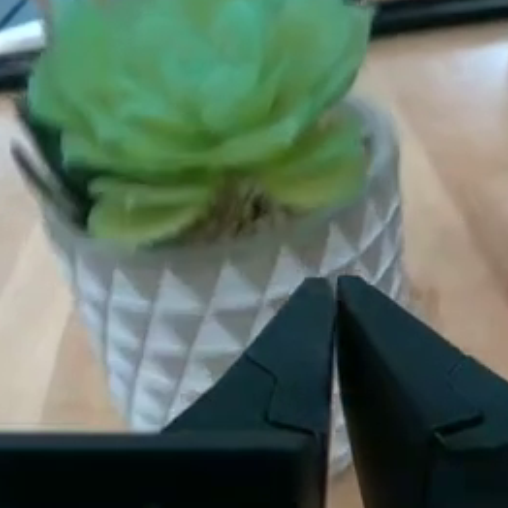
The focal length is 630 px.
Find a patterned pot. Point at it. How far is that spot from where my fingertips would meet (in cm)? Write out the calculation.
Where the fingertips would meet: pixel (336, 317), depth ≈ 11.0 cm
Patterned pot: pixel (177, 303), depth ≈ 18.4 cm
Forward = object depth - fingertip depth = 18.4 - 11.0 = 7.4 cm
Right of the fingertips ≈ -3.9 cm
Down from the fingertips ≈ 0.9 cm
Straight-line distance = sqrt(forward^2 + right^2 + down^2) = sqrt(7.4^2 + (-3.9)^2 + 0.9^2) = 8.4 cm
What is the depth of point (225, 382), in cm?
6.9
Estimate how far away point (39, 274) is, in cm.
38.3
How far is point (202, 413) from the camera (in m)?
0.06
